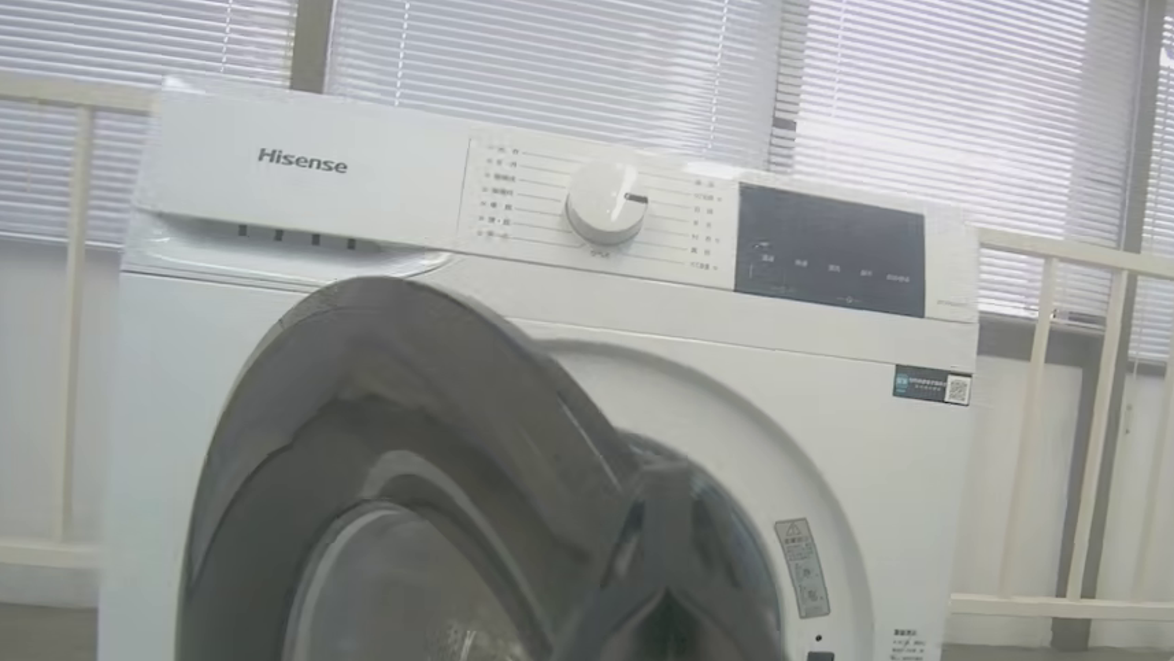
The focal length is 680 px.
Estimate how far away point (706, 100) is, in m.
1.301
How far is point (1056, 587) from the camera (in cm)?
148.7
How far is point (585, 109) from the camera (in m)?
1.267
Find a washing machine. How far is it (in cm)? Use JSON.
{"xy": [599, 273], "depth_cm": 45.8}
